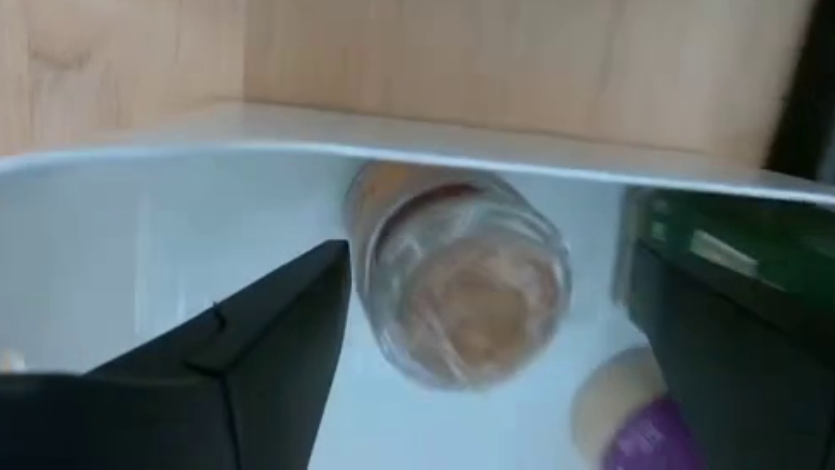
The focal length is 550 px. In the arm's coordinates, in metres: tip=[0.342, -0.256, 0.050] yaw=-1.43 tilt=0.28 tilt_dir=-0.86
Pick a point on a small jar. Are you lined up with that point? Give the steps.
Small jar: pixel (460, 274)
Where the gripper would land: (490, 258)
Offset right in the picture ≈ -0.010 m
Offset up in the picture ≈ 0.002 m
Picture right, in the arm's axes = (cos(yaw), sin(yaw)) = (cos(-1.43), sin(-1.43)) = (0.140, -0.990)
Picture up, in the arm's axes = (-sin(yaw), cos(yaw)) = (0.990, 0.140)
Move = offset right × picture right + offset up × picture up = -0.010 × (0.140, -0.990) + 0.002 × (0.990, 0.140) = (0.001, 0.010) m
New position = tip + move = (0.342, -0.256) + (0.001, 0.010) = (0.343, -0.246) m
Length of the move = √(0.001² + 0.010²) = 0.010 m
Lined up (within 0.02 m)? 0.010 < 0.02, so yes
